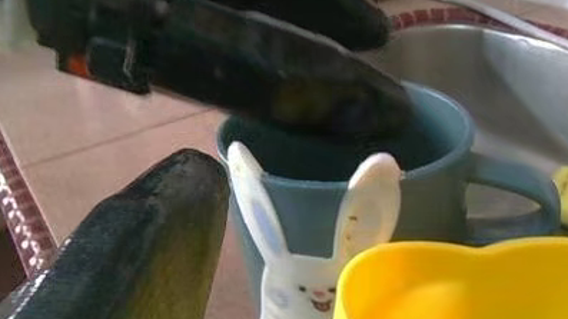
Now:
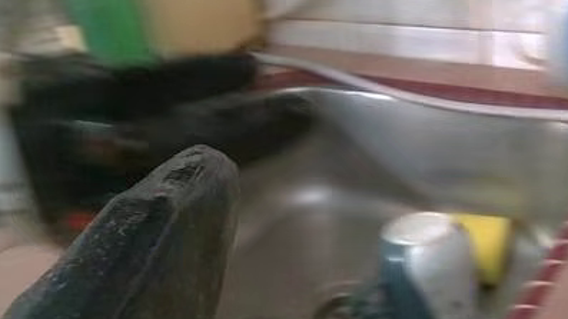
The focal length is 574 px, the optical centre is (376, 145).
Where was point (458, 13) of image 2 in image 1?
out of view
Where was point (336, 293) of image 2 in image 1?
hidden
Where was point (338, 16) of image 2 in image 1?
out of view
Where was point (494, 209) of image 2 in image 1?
out of view
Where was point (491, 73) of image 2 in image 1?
out of view
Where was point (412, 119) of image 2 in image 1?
out of view
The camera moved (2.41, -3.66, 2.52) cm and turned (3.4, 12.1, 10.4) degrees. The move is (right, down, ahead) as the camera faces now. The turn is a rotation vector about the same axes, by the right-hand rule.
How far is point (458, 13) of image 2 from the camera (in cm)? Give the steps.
Same point in image 1: out of view, so can't triangulate
Estimated depth ≈ 59.9 cm
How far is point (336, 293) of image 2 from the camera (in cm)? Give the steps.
Same point in image 1: hidden, so can't triangulate
Estimated depth ≈ 55.6 cm
